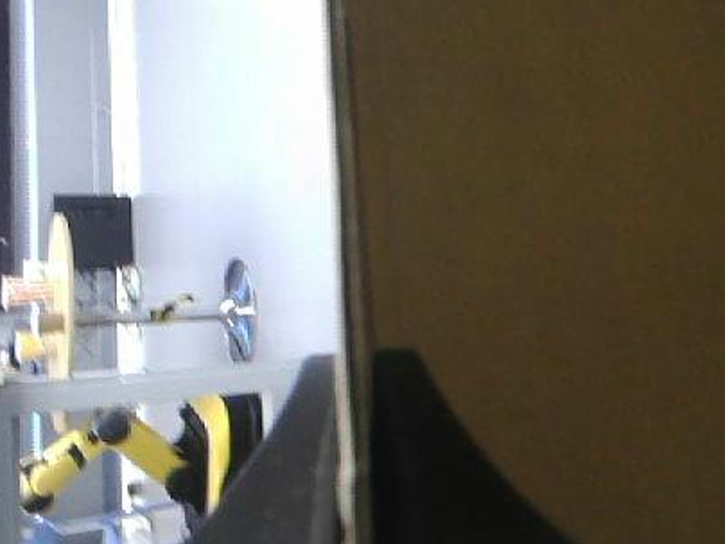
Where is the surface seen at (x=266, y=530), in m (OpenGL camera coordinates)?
(-0.008, -0.022, -0.078)

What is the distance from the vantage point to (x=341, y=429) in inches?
3.78

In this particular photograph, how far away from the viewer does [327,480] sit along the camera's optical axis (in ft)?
0.285

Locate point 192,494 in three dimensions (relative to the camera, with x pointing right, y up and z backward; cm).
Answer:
(-67.2, -87.5, -362.3)

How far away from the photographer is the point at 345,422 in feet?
0.320

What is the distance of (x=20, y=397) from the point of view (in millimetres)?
1591

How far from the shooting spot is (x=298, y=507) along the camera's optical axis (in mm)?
82

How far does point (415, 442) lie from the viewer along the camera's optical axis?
3.66 inches

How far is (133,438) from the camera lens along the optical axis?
3.553m

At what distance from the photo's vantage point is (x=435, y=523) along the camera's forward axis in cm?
7.9

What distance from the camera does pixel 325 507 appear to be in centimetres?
8.2

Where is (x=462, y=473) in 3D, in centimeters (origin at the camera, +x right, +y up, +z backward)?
(1.0, -1.9, -8.8)
